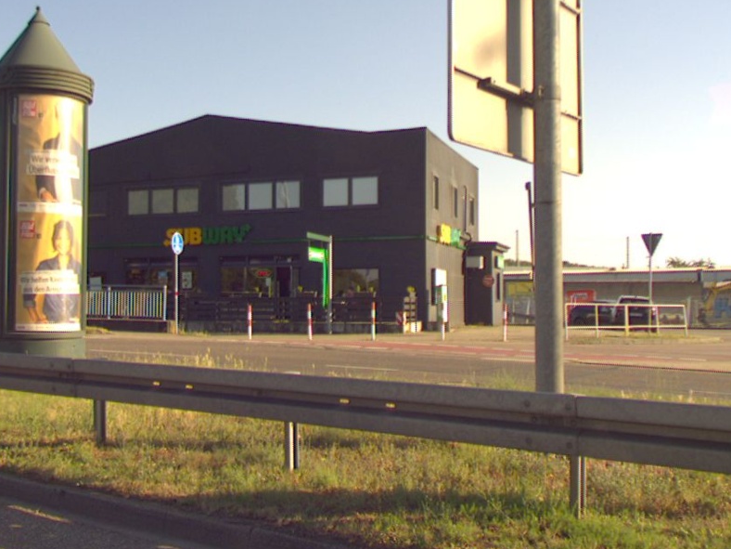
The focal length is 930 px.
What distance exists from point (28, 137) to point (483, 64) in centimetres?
816

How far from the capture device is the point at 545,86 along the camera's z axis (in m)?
7.64

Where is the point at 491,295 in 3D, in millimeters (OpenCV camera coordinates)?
(5407, 907, 41372)

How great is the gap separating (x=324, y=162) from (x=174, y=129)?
6.76 metres

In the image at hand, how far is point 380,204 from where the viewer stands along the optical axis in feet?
114

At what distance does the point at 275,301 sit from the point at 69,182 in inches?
905

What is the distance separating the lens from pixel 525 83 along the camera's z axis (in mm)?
7883

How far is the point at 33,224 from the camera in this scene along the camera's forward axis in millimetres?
13012

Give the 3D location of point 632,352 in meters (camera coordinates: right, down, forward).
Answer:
(6.88, 1.96, 25.09)

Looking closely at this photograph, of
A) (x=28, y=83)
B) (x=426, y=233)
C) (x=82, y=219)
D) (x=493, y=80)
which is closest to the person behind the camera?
(x=493, y=80)

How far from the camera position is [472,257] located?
137 ft

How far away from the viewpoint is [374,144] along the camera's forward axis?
35100 millimetres

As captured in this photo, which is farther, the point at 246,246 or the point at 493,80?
the point at 246,246

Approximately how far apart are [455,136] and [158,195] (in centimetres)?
3266

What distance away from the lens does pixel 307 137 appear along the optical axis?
35.9m

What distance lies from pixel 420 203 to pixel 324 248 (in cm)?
404

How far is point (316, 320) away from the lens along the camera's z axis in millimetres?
32509

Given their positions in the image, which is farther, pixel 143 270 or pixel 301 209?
pixel 143 270

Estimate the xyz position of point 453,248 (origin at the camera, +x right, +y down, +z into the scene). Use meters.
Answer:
(3.55, -1.05, 38.71)

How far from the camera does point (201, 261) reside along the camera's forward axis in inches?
1461

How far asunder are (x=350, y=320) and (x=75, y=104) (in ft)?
62.8

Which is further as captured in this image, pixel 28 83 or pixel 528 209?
pixel 28 83

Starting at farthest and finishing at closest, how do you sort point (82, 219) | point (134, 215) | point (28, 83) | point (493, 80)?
point (134, 215), point (82, 219), point (28, 83), point (493, 80)
